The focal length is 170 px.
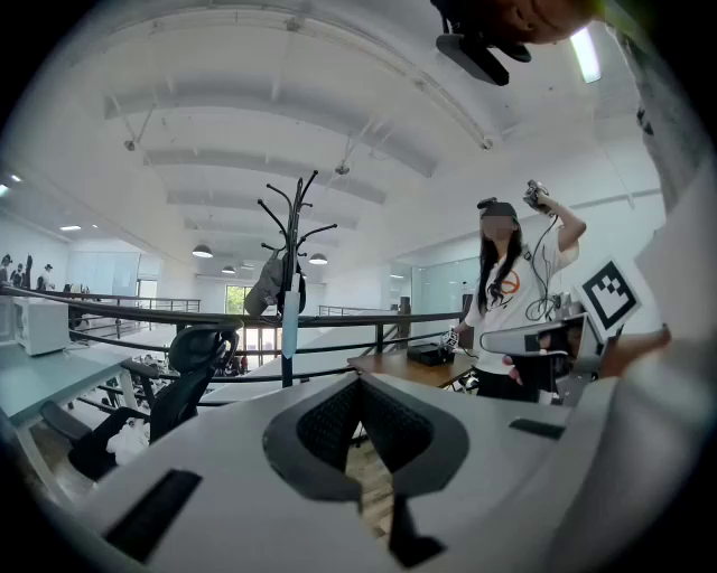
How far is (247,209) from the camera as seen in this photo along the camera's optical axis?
351.0 cm

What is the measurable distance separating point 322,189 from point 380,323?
11.106 ft

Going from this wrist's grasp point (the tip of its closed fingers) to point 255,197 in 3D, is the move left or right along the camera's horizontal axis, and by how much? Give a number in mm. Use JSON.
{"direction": "left", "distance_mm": 2439}

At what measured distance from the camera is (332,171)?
9.758 ft

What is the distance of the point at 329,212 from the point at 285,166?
1616 millimetres

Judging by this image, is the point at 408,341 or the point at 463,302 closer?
the point at 408,341

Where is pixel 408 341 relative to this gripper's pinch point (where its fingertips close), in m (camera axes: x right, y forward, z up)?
(0.483, 1.476, -0.465)

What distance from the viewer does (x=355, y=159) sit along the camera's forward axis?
2.639 meters

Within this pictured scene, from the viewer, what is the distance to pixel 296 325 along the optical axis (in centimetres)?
65.0

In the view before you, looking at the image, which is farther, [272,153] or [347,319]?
[272,153]

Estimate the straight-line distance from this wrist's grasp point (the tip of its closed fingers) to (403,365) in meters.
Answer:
1.068

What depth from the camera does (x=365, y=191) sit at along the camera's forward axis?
3.512m

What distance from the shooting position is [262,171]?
104.58 inches

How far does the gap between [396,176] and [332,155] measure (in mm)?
1303

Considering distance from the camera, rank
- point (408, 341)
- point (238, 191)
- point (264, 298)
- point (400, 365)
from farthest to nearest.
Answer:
1. point (238, 191)
2. point (408, 341)
3. point (400, 365)
4. point (264, 298)

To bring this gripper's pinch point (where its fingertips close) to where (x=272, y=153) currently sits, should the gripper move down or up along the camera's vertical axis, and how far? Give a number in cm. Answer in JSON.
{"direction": "up", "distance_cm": 255.4}

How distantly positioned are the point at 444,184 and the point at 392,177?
1.048m

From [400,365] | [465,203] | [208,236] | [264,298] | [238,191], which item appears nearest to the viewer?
[264,298]

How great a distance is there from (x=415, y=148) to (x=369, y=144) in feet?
2.791

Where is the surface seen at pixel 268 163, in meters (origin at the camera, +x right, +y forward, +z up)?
(-1.752, 2.624, 2.451)

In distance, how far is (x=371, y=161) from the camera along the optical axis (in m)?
2.672

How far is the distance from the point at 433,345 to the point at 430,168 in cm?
321.8

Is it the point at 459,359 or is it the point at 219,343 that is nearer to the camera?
the point at 219,343

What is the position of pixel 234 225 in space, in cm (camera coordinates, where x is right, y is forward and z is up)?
(-342.8, 392.7, 177.7)

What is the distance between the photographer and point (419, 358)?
1.083 metres

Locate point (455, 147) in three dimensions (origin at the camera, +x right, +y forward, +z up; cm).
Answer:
(162.8, 210.9, 239.3)

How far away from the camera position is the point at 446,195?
250.7 centimetres
